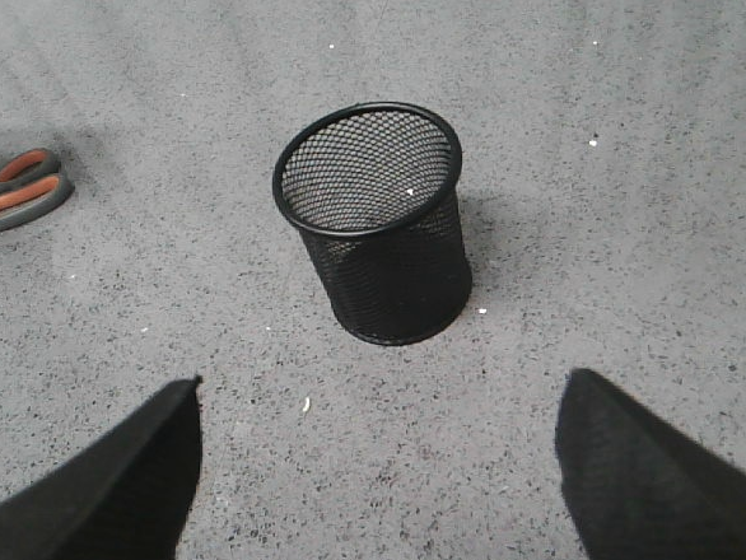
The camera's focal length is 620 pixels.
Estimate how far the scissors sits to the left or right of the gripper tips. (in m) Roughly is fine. left 0.26
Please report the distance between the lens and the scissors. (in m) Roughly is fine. 0.47
